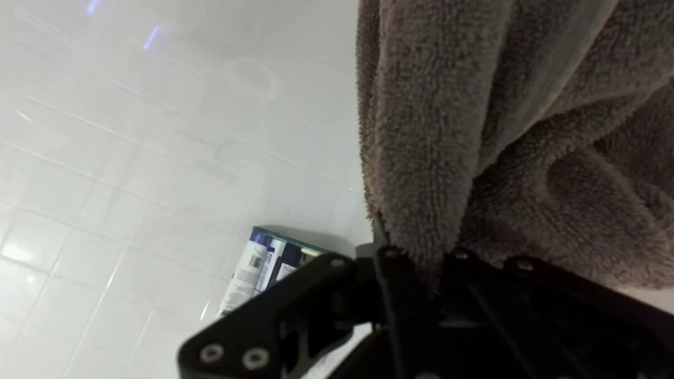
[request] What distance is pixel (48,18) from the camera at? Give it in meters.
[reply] Approximately 0.851m
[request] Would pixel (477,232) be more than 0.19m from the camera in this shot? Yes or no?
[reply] No
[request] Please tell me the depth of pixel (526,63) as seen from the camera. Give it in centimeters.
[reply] Approximately 12.4cm
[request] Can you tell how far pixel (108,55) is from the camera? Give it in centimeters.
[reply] Approximately 88.3cm
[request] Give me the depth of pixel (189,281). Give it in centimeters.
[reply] Approximately 97.3cm
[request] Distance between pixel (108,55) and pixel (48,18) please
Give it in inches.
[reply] Approximately 5.4in
